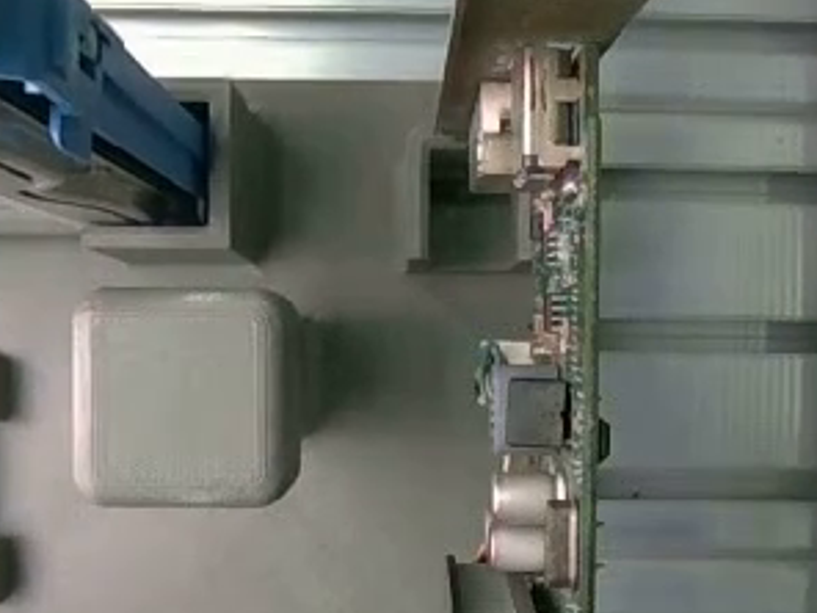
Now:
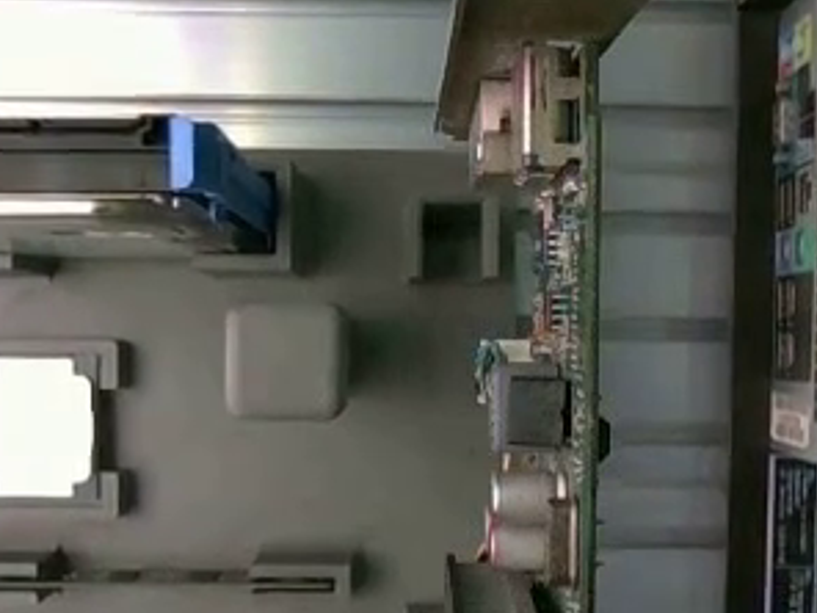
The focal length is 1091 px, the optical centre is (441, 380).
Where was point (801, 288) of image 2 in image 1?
out of view
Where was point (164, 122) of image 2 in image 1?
out of view
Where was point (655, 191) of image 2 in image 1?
[756, 141]
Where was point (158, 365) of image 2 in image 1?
[48, 389]
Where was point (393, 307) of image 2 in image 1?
[387, 304]
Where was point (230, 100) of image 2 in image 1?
[152, 12]
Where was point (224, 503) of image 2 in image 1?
[144, 587]
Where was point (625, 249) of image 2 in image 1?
[713, 224]
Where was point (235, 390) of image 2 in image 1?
[90, 455]
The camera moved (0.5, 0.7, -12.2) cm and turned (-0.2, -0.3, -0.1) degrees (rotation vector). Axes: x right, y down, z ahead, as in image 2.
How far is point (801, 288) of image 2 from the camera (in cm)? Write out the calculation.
Same point in image 1: out of view, so can't triangulate
Depth by eye ≈ 36.9 cm
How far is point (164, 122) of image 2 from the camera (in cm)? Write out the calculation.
Same point in image 1: out of view, so can't triangulate
Depth by eye ≈ 25.1 cm
